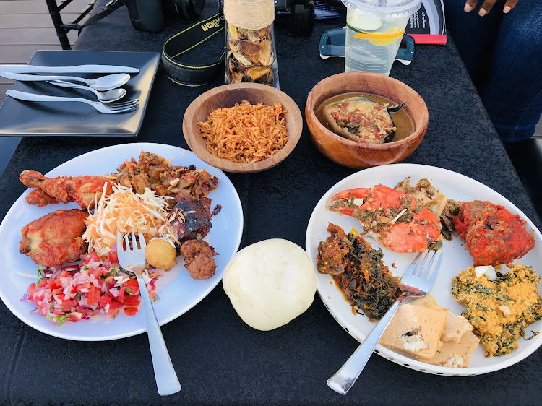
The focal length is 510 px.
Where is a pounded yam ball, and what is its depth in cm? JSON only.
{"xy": [270, 283], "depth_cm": 54.6}
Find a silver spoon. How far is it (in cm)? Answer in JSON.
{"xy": [99, 94], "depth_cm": 76.5}
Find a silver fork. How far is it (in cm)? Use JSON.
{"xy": [152, 326], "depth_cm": 54.3}
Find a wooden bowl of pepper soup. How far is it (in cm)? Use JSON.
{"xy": [374, 95], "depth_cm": 72.9}
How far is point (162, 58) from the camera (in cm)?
81.4
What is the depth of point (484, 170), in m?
0.731
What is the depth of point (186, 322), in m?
0.591
